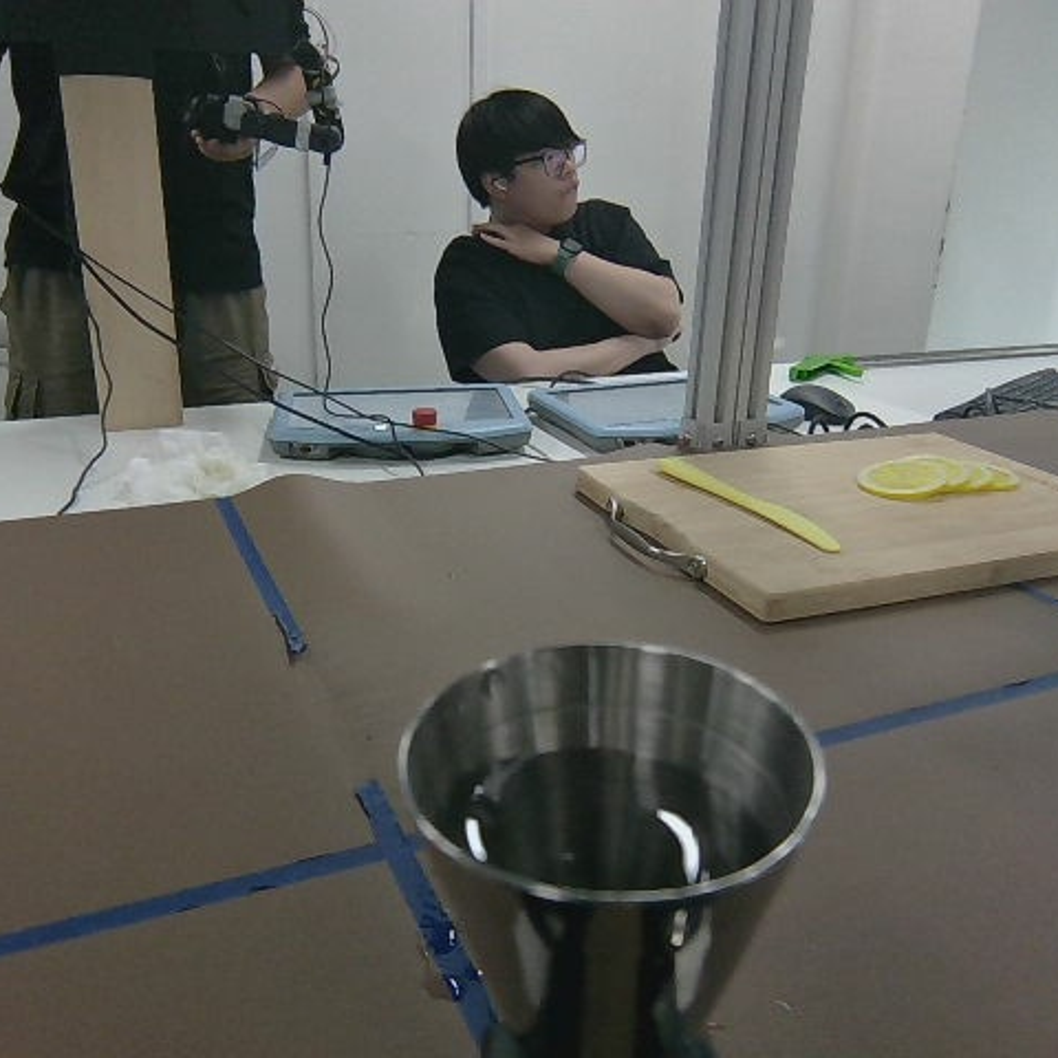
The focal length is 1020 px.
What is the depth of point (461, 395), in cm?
130.5
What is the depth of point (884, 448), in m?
0.794
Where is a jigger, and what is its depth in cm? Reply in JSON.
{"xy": [583, 765], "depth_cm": 23.1}
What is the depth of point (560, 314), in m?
1.878
